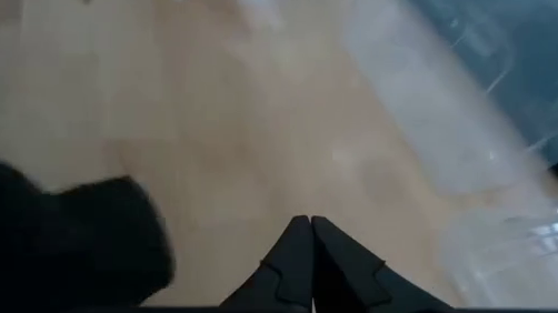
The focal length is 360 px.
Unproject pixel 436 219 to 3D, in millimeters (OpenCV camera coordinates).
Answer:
(120, 48, 277)

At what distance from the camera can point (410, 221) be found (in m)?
0.262

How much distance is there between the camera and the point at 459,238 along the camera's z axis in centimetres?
27.3

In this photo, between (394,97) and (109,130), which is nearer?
(109,130)

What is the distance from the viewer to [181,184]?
20.1 cm

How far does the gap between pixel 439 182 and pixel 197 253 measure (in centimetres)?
22.3

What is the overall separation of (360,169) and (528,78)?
32.1 cm

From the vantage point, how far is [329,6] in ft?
1.450

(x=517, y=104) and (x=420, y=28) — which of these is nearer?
(x=517, y=104)

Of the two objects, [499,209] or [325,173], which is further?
[499,209]

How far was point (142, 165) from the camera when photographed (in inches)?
7.82

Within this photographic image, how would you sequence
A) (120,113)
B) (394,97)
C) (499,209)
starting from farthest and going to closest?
1. (394,97)
2. (499,209)
3. (120,113)

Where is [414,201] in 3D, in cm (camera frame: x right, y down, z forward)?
(10.4, 3.5, 27.9)

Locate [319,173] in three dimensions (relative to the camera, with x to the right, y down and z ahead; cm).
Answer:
(2.8, 1.2, 25.4)

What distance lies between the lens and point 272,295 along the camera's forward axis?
6.0cm

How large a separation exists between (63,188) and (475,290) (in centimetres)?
26.0

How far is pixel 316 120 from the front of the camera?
11.43 inches

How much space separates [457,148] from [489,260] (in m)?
0.127

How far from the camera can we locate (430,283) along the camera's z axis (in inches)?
9.16

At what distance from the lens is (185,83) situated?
0.254m

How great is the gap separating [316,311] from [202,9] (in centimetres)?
29.7

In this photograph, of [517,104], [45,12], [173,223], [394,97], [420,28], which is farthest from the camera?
[420,28]

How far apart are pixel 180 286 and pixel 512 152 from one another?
15.70 inches
